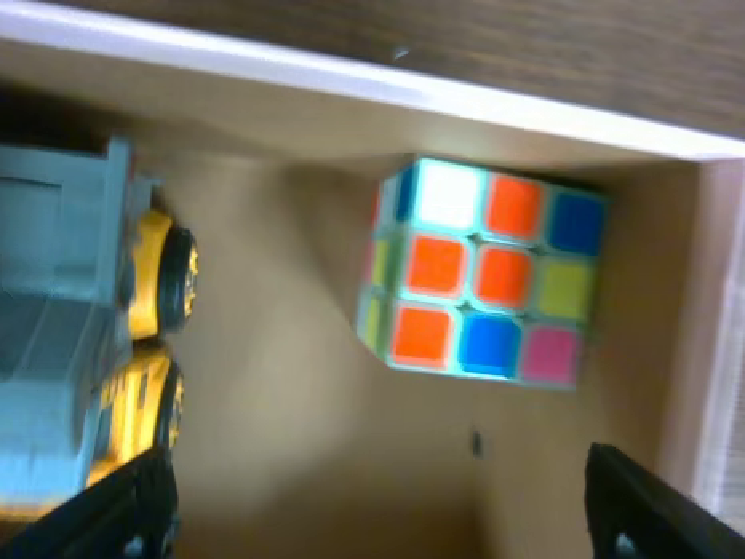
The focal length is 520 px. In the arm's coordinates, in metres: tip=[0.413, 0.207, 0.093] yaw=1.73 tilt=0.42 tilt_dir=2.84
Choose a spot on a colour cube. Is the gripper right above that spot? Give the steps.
Colour cube: at (486, 241)
Spot straight below the gripper: (314, 365)
Error right in the picture ≈ 0.042 m
Error up in the picture ≈ 0.045 m
Picture right, in the arm's axes = (cos(yaw), sin(yaw)) = (cos(1.73), sin(1.73)) = (-0.159, 0.987)
Picture up, in the arm's axes = (-sin(yaw), cos(yaw)) = (-0.987, -0.159)
Move = error right · picture right + error up · picture up = 0.042 · (-0.159, 0.987) + 0.045 · (-0.987, -0.159) = (-0.051, 0.034) m
Goal = tip + move = (0.413, 0.207) + (-0.051, 0.034) = (0.362, 0.241) m
Length of the move = √((-0.051)² + 0.034²) = 0.061 m
Lined up (within 0.02 m)? 0.061 ≥ 0.02, so no
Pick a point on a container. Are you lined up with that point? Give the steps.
Container: at (269, 126)
Spot straight below the gripper: (314, 365)
Error right in the picture ≈ -0.017 m
Error up in the picture ≈ 0.073 m
Picture right, in the arm's axes = (cos(yaw), sin(yaw)) = (cos(1.73), sin(1.73)) = (-0.159, 0.987)
Picture up, in the arm's axes = (-sin(yaw), cos(yaw)) = (-0.987, -0.159)
Move = error right · picture right + error up · picture up = -0.017 · (-0.159, 0.987) + 0.073 · (-0.987, -0.159) = (-0.069, -0.028) m
Goal = tip + move = (0.413, 0.207) + (-0.069, -0.028) = (0.344, 0.179) m
Length of the move = √((-0.069)² + (-0.028)²) = 0.074 m
Lined up (within 0.02 m)? 0.074 ≥ 0.02, so no
